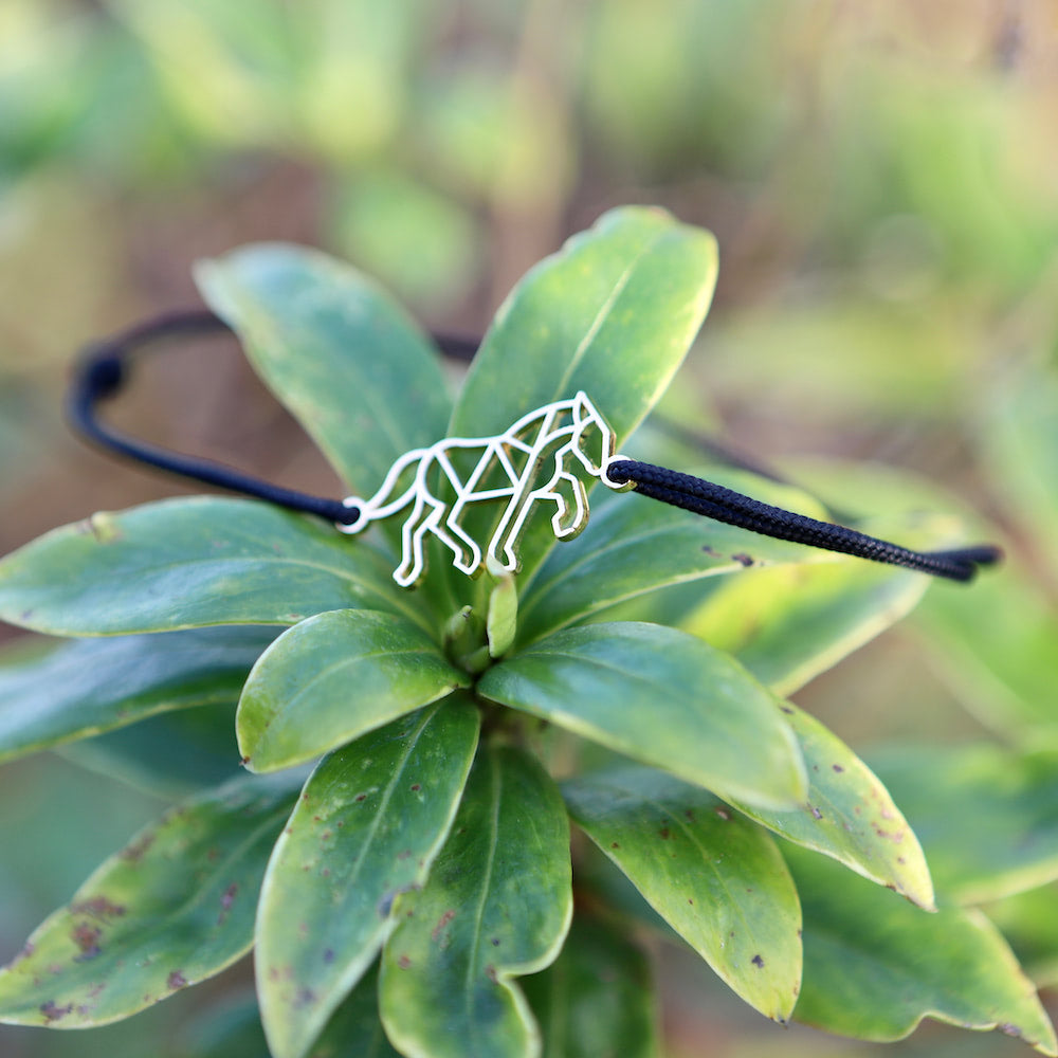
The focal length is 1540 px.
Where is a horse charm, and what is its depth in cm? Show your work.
Location: (494, 481)
Edges: (346, 532), (613, 439)
Size in pixels = √((613 − 346)² + (532 − 439)²) = 283 px
Physical size ≈ 2.1 cm
Depth = focal length × physical size / size in pixels = 1540 × 2.1 / 283 = 11.4 cm
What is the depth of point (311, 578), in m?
0.114
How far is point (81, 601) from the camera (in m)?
0.110
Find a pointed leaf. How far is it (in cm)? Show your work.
Location: (591, 334)
Edges: (471, 518), (683, 226)
Size in pixels = √((683 − 471)² + (518 − 226)²) = 361 px
Physical size ≈ 2.8 cm
Depth = focal length × physical size / size in pixels = 1540 × 2.8 / 361 = 11.9 cm
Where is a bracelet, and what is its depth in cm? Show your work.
Location: (492, 475)
Edges: (67, 405), (1000, 558)
Size in pixels = √((1000 − 67)² + (558 − 405)²) = 945 px
Physical size ≈ 7.1 cm
Depth = focal length × physical size / size in pixels = 1540 × 7.1 / 945 = 11.6 cm
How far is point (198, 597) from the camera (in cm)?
10.8
